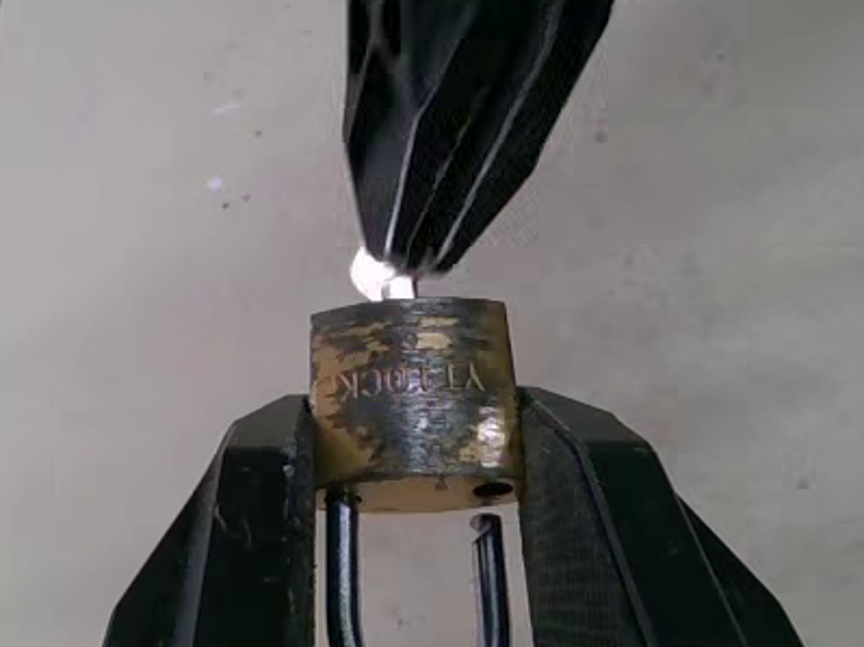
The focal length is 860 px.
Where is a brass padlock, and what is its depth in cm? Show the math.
Pixel: (414, 414)
Edges: (312, 414), (514, 397)
Size in the image = √((514 − 312)² + (414 − 397)²) = 203 px
Physical size ≈ 2.2 cm
Distance from the camera = focal length × physical size ÷ size in the image = 860 × 2.2 ÷ 203 = 9.3 cm
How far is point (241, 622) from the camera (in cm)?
6.2
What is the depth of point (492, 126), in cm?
9.6
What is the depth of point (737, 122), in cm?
20.5
